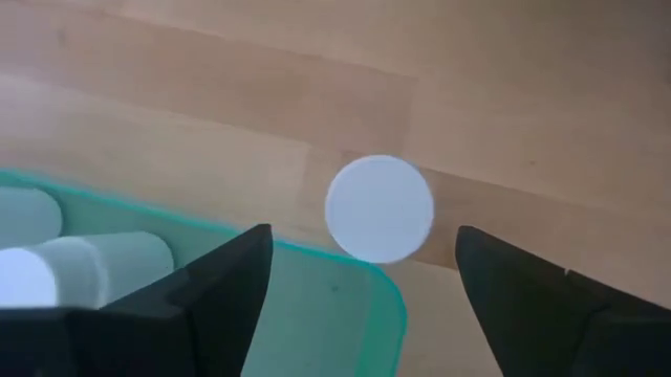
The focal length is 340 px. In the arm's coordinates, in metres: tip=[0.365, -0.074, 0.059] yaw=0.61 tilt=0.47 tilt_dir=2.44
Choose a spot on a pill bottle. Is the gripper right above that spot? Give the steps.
Pill bottle: at (380, 209)
Spot straight below the gripper: (367, 244)
Offset right in the image: about 0.004 m
Offset up in the image: about 0.012 m
Image right, in the arm's axes = (cos(yaw), sin(yaw)) = (cos(0.61), sin(0.61)) = (0.820, 0.573)
Image up, in the arm's axes = (-sin(yaw), cos(yaw)) = (-0.573, 0.820)
Move = offset right * image right + offset up * image up = 0.004 * (0.820, 0.573) + 0.012 * (-0.573, 0.820) = (-0.004, 0.012) m
Target = tip + move = (0.365, -0.074) + (-0.004, 0.012) = (0.361, -0.062) m
Length of the move = sqrt((-0.004)^2 + 0.012^2) = 0.013 m
Lined up (within 0.02 m)? 0.013 < 0.02, so yes
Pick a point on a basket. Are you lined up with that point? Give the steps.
Basket: at (388, 304)
Spot straight below the gripper: (367, 244)
Offset right in the image: about 0.008 m
Offset up in the image: about -0.035 m
Image right, in the arm's axes = (cos(yaw), sin(yaw)) = (cos(0.61), sin(0.61)) = (0.820, 0.573)
Image up, in the arm's axes = (-sin(yaw), cos(yaw)) = (-0.573, 0.820)
Move = offset right * image right + offset up * image up = 0.008 * (0.820, 0.573) + (-0.035) * (-0.573, 0.820) = (0.027, -0.024) m
Target = tip + move = (0.365, -0.074) + (0.027, -0.024) = (0.392, -0.098) m
Length of the move = sqrt(0.027^2 + (-0.024)^2) = 0.036 m
Lined up (within 0.02 m)? 0.036 >= 0.02, so no
